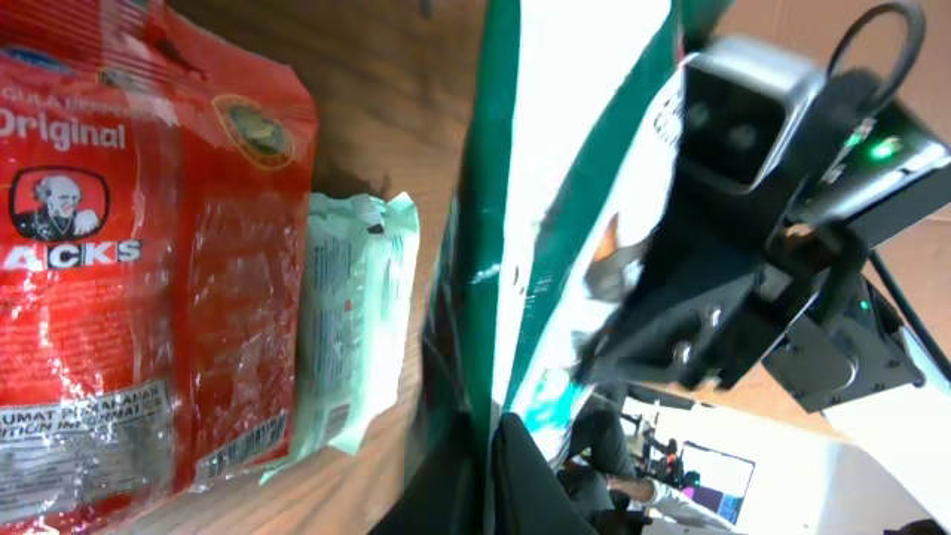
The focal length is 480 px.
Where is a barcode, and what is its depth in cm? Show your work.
Position in the image: (265, 436)
Edge pixels: (202, 473), (284, 425)
Apparent span = sqrt((284 - 202)**2 + (473 - 425)**2) = 95 px
Real span ~ 3.6 cm
Distance = focal length * real span / apparent span = 480 * 3.6 / 95 = 18.2 cm
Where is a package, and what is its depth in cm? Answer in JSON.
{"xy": [361, 228], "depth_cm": 21.5}
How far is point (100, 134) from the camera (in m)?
0.111
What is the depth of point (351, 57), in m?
0.222
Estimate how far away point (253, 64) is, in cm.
17.0
